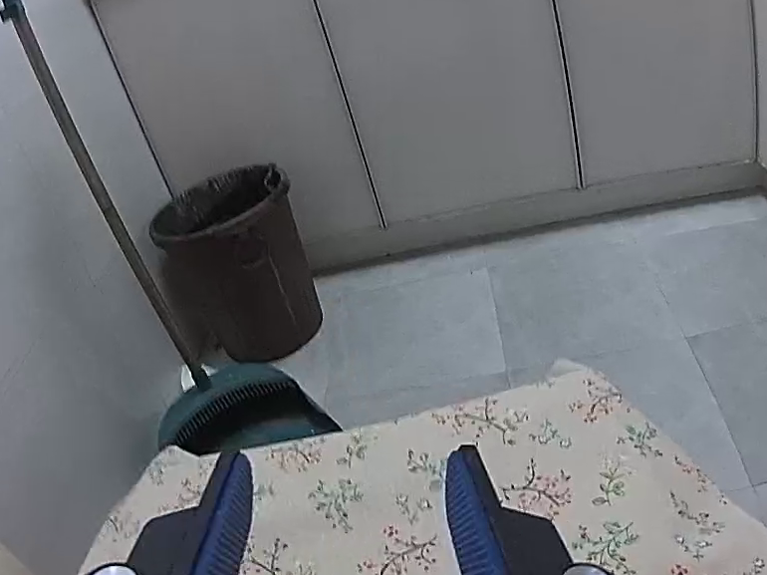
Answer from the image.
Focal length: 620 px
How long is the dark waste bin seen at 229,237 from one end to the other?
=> It comes to about 36.9 cm.
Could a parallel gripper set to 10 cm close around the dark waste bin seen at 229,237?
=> No.
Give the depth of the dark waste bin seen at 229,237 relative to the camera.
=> It's 96.1 cm away.
